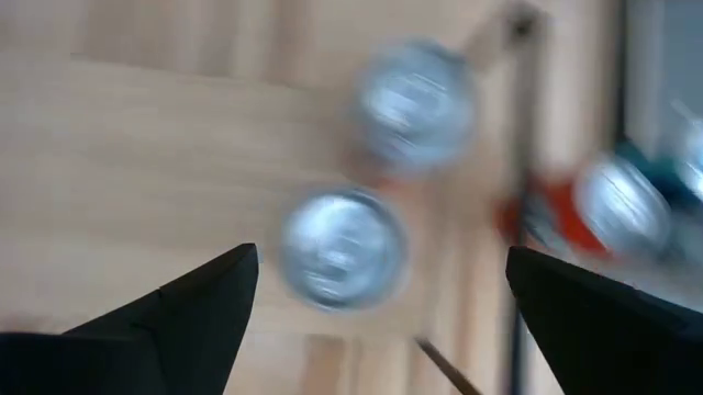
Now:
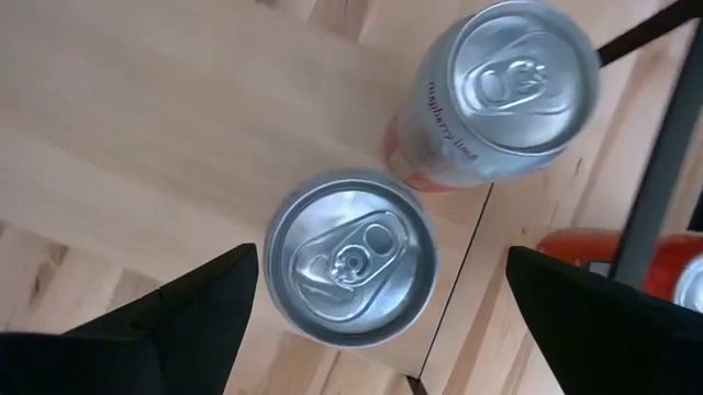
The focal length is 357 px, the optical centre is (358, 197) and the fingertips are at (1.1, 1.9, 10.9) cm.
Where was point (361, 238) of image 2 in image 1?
[349, 237]
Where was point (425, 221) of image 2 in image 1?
[392, 212]
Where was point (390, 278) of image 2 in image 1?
[377, 259]
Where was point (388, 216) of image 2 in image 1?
[364, 217]
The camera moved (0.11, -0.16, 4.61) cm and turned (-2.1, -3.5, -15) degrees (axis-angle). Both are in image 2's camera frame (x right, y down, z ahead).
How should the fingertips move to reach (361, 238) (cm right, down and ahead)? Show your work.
In image 1: (349, 237)
Lens distortion: small
With the camera's turn undone = (349, 237) rotated by (2.1, 3.5, 15) degrees = (362, 223)
Parallax in y = 223 − 238 = -15 px
Pixels from centre = 223 − 197 = 26 px
Depth = (focal length × move down − pixels from centre × move ahead) ÷ parallax = (357 × (-0.16) − 26 × 4.61) ÷ (-15) = (-57.12 − 119.86) ÷ (-15) = -176.98 ÷ (-15) = 11.8 cm
Right of the camera = (x − centre x) × depth ÷ focal length = (361 − 358) × 11.8 ÷ 357 = 0.1 cm
Down from the camera = (y − centre y) × depth ÷ focal length = (238 − 197) × 11.8 ÷ 357 = 1.4 cm
Offset = (right, down, depth) − fingertips = (0.1, 1.4, 11.8) − (1.1, 1.9, 10.9) = (-1.0, -0.5, 0.9) cm
Between the fingers? maybe
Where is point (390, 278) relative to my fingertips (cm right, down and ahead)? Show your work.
In image 1: (377, 259)
Lens distortion: small
With the camera's turn undone = (377, 259) rotated by (2.1, 3.5, 15) degrees = (384, 252)
Parallax in y = 252 − 278 = -26 px
Pixels from centre = 252 − 197 = 55 px
Depth = (focal length × move down − pixels from centre × move ahead) ÷ parallax = (357 × (-0.16) − 55 × 4.61) ÷ (-26) = (-57.12 − 253.55) ÷ (-26) = -310.67 ÷ (-26) = 11.9 cm
Right of the camera = (x − centre x) × depth ÷ focal length = (390 − 358) × 11.9 ÷ 357 = 1.1 cm
Down from the camera = (y − centre y) × depth ÷ focal length = (278 − 197) × 11.9 ÷ 357 = 2.7 cm
Offset = (right, down, depth) − fingertips = (1.1, 2.7, 11.9) − (1.1, 1.9, 10.9) = (0.0, 0.8, 1.0) cm
Between the fingers? maybe
